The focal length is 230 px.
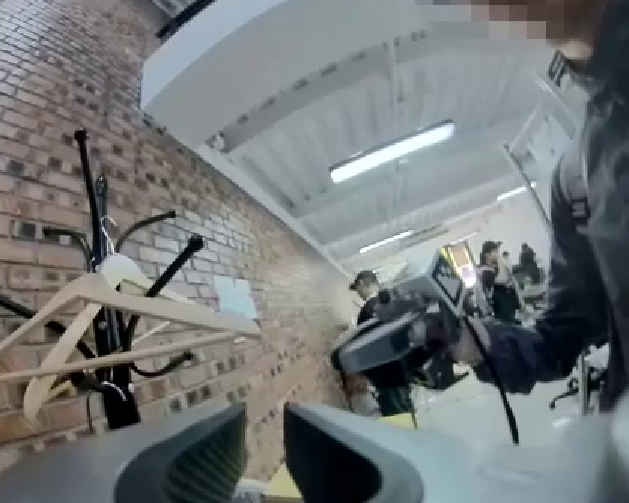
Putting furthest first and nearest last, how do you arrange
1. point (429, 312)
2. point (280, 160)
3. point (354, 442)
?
point (280, 160), point (429, 312), point (354, 442)

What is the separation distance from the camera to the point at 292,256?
6.976 feet

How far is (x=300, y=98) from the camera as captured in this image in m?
1.431

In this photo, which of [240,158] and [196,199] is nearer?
[196,199]

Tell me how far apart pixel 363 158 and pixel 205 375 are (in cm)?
185.5

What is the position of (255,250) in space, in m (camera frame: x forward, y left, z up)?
(1.377, 0.364, 0.011)

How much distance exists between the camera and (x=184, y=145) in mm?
1059

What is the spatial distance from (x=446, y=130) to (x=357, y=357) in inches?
85.11

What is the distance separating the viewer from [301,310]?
177.2 centimetres

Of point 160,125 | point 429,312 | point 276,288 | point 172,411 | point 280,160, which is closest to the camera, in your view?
point 429,312

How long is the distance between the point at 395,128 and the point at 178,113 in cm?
192.5

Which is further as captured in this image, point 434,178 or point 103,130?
point 434,178

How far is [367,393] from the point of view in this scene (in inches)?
82.98

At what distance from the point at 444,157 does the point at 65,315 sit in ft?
11.111

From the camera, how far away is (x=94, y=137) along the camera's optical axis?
1.679 feet

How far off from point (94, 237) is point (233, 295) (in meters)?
0.747

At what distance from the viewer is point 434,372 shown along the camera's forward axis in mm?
234

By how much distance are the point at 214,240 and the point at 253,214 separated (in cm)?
65.2

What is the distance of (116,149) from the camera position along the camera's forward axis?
0.597m

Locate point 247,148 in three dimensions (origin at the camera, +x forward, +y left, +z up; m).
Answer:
(1.551, 0.447, 0.754)

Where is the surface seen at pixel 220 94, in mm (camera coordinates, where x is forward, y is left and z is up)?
(955, 405, 781)

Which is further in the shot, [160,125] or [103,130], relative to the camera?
[160,125]

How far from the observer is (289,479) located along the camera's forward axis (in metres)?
0.623
